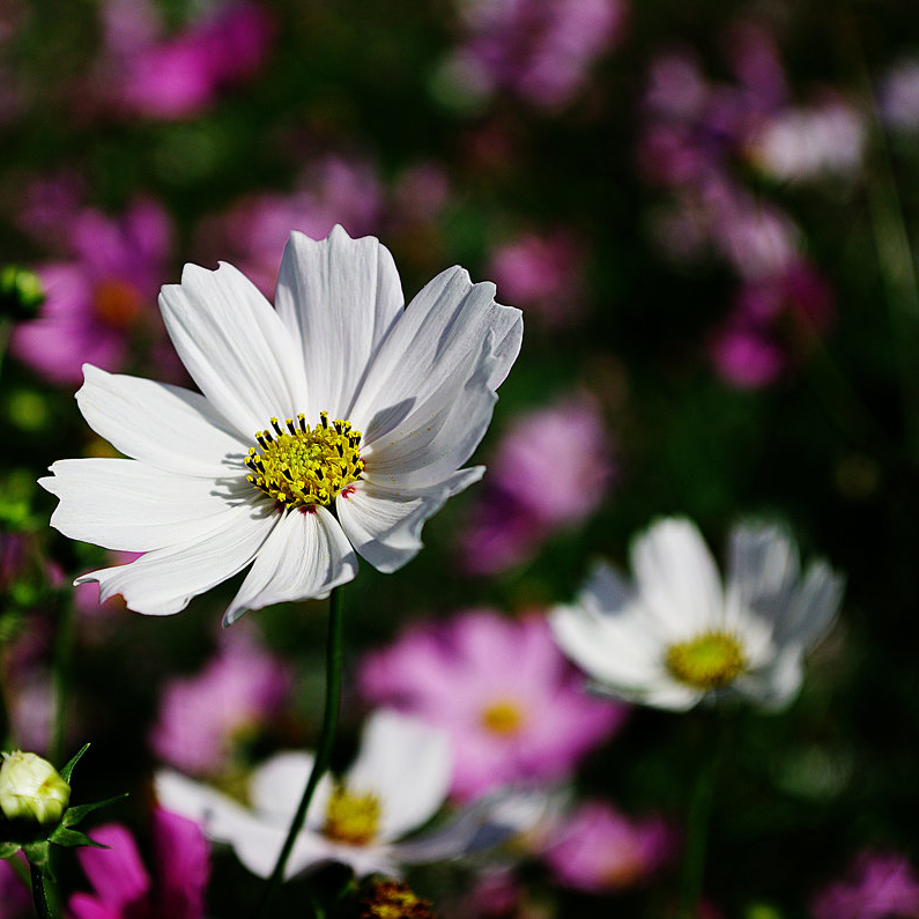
Q: Is the pink cosmos flower located at (x=491, y=698) or is the flower head located at (x=287, y=428) the farther one from the camera?
A: The pink cosmos flower
Q: what is distance of the flower disc florets located at (x=304, y=461) to the camera
A: Around 20.7 centimetres
Q: Can you estimate how far the flower head located at (x=287, y=428) is from the pink cosmos flower located at (x=491, y=698)?
A: Around 14.7 centimetres
Q: Which has the larger distance to the camera, the white petal located at (x=138, y=503) or point (x=536, y=392)?
A: Point (x=536, y=392)
Q: Guess how far point (x=540, y=721) is from the lens.
A: Around 33.2 centimetres
Q: Determine whether point (x=879, y=634) is located at a distance greater than 30 centimetres from the camera. True or false?
A: True
Q: Point (x=563, y=705) — depth?
A: Around 33.2 centimetres
Q: what is distance between the white petal located at (x=138, y=503) and the flower disc florets located at (x=304, y=461)
A: Around 2.6 centimetres
